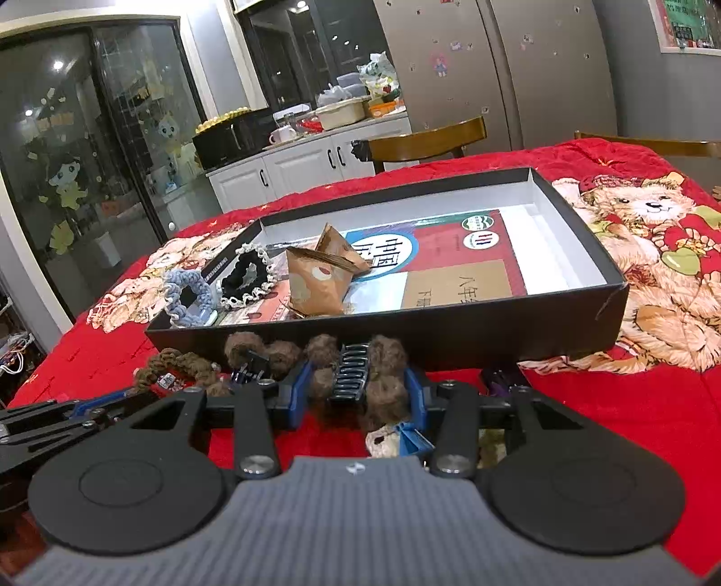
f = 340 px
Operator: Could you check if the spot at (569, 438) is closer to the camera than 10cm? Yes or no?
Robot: Yes.
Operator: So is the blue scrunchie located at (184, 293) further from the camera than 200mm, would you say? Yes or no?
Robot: Yes.
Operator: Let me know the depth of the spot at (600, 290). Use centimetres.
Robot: 12.5cm.
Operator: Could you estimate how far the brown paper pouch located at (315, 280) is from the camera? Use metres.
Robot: 0.224m.
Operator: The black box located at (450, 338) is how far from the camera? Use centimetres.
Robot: 15.8cm.
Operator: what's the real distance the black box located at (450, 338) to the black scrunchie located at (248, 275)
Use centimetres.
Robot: 23.5cm.
